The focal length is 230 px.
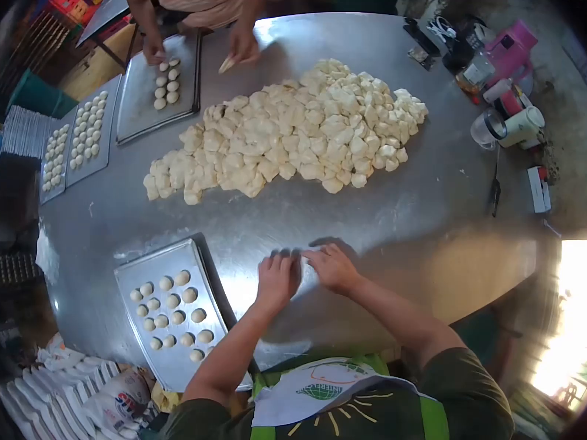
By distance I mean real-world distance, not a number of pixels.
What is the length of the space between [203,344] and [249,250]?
0.978ft

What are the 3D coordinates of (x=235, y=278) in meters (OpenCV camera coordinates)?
(-0.148, 0.151, 0.557)

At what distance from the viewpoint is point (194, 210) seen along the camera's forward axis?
0.571 meters

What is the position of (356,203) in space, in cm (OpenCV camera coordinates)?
(16.3, -4.3, 56.8)

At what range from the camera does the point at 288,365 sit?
1.770 ft

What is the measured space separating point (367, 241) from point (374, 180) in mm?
158

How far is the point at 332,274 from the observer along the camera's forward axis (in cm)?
48.6

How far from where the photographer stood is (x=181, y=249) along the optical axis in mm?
537

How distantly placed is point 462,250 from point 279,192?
56.0cm

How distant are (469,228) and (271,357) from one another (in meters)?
0.689

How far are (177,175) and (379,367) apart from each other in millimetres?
744

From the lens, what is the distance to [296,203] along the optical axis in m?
0.566

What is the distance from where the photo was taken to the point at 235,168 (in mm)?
535

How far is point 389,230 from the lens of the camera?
1.840ft

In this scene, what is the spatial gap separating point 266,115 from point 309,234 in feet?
1.041

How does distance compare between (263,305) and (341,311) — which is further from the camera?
(341,311)

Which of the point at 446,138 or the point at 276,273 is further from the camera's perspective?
the point at 446,138

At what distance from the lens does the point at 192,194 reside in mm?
552

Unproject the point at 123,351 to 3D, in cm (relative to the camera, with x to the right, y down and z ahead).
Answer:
(-62.0, 48.4, 54.9)

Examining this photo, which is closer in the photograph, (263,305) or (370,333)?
(263,305)

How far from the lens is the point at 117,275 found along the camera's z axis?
53.0cm
